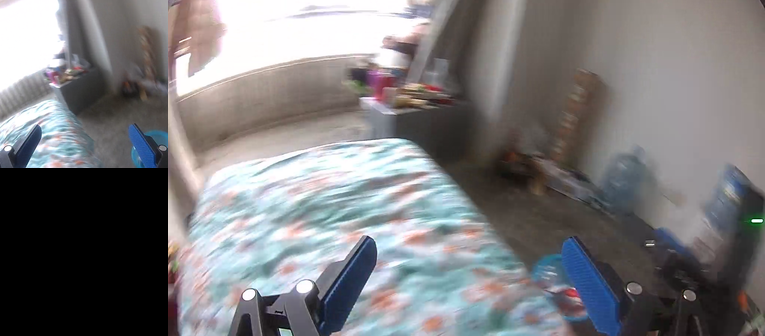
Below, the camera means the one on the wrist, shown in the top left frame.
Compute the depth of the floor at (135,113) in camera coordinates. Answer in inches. 36.8 in
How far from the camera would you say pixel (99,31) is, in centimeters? 116.9 cm
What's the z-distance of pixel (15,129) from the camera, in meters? 0.408 m
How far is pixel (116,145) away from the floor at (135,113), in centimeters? 38.6 cm
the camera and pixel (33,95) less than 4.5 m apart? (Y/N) Y
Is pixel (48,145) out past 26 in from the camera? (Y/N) N
